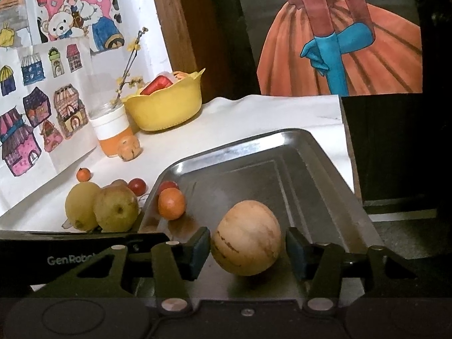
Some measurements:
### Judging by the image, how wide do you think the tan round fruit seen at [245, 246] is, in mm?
36 mm

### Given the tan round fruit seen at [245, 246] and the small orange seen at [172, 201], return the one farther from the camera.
the small orange

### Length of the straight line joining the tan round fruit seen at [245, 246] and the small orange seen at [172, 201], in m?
0.133 m

